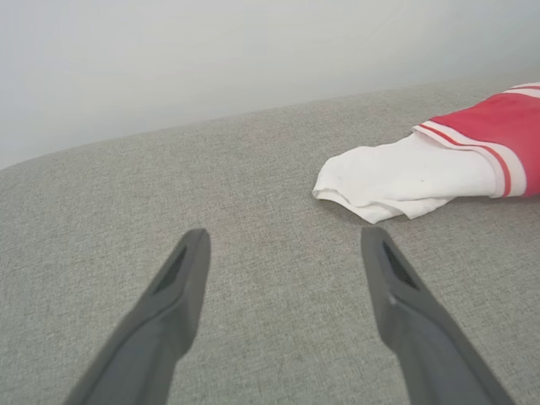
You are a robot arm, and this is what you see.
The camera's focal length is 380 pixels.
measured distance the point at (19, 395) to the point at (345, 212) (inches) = 8.2
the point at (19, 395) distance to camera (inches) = 8.1
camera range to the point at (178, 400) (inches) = 7.6
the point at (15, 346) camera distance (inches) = 8.9
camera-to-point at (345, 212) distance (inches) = 10.2
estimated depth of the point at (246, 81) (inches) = 21.3
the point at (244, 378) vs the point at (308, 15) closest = point at (244, 378)
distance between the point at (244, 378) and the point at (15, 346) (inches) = 5.3
